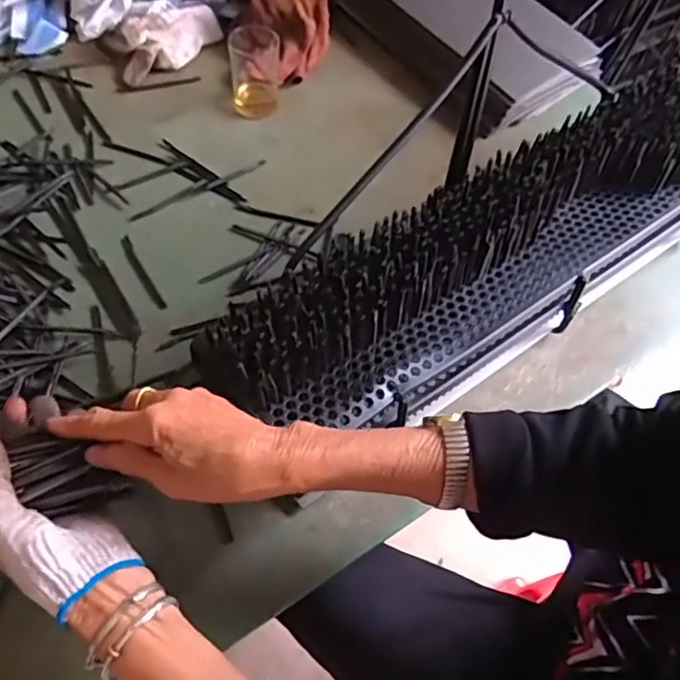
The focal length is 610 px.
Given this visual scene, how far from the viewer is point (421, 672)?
49.6 cm

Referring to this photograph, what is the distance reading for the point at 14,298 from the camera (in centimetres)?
59.1

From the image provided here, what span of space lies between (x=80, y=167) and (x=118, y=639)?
537 mm

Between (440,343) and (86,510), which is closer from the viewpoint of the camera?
(86,510)

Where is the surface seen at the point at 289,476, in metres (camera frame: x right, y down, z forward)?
(-0.031, 0.085, 0.371)

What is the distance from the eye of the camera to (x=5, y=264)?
2.041 feet

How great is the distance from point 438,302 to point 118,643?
0.34 meters

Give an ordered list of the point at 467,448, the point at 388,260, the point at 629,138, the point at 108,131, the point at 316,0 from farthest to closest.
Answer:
the point at 316,0 > the point at 108,131 > the point at 629,138 > the point at 388,260 > the point at 467,448

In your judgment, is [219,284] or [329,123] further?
[329,123]

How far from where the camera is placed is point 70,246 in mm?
644

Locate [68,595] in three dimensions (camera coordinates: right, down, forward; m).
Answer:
(-0.164, 0.155, 0.354)

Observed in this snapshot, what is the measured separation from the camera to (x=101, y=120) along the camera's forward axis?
75.7 cm

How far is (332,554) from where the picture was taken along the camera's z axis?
18.84 inches

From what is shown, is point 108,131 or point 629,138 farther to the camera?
point 108,131

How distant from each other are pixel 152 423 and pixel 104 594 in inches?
4.26

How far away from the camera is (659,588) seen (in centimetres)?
41.0

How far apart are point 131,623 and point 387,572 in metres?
0.28

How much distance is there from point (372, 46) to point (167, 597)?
0.74m

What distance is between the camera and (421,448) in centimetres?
38.0

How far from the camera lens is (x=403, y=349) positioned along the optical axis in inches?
19.27

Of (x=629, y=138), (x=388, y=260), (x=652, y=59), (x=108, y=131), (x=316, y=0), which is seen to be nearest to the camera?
(x=388, y=260)

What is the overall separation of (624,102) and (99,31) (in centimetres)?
64.9

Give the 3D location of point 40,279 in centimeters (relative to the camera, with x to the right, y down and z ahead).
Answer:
(-29.9, -5.9, 61.7)
